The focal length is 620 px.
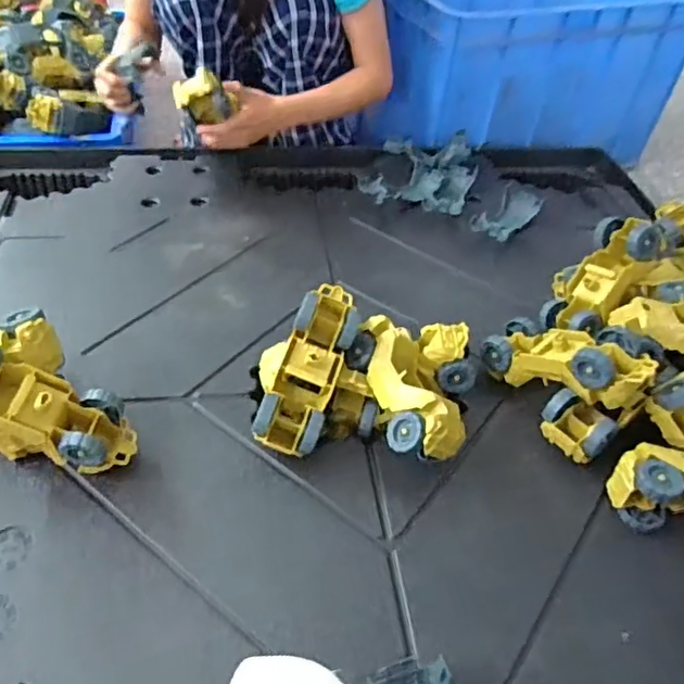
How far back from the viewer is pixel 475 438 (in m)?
0.626

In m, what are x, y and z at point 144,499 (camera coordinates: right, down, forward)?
(-0.174, 0.139, 0.542)

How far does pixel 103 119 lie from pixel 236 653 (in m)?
0.848

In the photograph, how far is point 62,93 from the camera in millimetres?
959

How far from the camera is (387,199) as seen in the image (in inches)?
34.92

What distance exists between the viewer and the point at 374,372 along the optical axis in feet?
2.008

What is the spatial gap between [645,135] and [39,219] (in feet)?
3.514

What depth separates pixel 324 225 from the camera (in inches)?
33.91

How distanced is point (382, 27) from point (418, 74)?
0.147 m

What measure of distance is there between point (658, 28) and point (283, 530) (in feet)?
3.313

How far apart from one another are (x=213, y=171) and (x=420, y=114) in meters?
0.362

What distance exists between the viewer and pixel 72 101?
3.149 ft

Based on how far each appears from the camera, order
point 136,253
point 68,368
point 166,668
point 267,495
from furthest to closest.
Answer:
1. point 136,253
2. point 68,368
3. point 267,495
4. point 166,668

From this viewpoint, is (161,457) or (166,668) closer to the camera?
(166,668)

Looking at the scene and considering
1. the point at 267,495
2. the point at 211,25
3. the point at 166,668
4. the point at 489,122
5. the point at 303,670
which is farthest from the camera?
the point at 489,122

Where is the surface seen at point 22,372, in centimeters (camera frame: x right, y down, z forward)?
(-27.8, 2.7, 53.0)

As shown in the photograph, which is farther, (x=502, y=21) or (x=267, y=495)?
(x=502, y=21)

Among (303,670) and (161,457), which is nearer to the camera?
(303,670)

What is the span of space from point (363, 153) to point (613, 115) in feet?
1.630

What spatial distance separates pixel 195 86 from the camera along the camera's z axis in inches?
29.88

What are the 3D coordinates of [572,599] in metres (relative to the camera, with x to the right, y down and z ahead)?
(0.192, 0.215, 0.521)

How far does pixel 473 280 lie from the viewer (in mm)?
815

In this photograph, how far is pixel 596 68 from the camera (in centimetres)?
104.4
